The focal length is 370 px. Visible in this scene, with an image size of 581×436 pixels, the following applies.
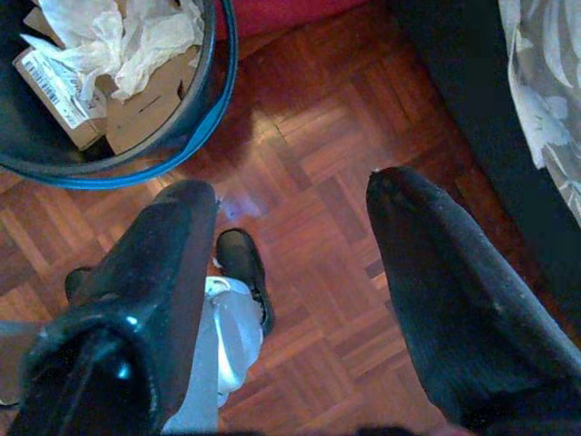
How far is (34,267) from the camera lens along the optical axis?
65.6cm

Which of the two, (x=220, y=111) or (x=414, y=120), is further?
(x=414, y=120)

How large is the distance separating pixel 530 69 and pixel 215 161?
471mm

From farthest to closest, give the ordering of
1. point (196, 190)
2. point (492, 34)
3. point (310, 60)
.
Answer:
1. point (310, 60)
2. point (492, 34)
3. point (196, 190)

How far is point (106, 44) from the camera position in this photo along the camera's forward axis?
18.61 inches

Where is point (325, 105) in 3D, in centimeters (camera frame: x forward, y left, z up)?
(63.8, -6.8, 18.9)

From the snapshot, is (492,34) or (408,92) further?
(408,92)

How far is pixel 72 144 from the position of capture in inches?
19.70

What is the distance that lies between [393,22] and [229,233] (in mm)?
467

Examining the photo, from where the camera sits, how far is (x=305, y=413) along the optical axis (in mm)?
700

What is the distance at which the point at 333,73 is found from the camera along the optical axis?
629 mm

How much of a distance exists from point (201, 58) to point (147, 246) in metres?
0.340

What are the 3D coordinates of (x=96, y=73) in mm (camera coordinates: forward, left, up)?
(490, 257, 190)

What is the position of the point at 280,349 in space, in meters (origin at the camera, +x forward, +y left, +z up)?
(0.685, 0.011, -0.258)

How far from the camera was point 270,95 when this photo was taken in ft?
2.068

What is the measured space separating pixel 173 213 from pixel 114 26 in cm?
50.1

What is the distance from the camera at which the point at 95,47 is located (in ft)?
1.570

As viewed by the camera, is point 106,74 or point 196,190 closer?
point 196,190

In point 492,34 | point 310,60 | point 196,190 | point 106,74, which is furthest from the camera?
point 310,60

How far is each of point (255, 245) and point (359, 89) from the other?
1.095 feet

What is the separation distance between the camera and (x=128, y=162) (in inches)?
14.42

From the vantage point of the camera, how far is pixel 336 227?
66.3cm

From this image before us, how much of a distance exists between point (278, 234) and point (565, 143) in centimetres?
43.8
